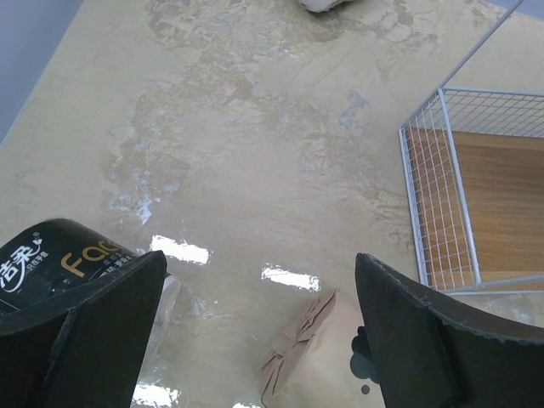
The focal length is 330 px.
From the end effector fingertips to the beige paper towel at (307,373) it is 11.1 cm.
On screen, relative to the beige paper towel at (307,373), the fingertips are higher.
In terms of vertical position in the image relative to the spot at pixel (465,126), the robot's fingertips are further down.
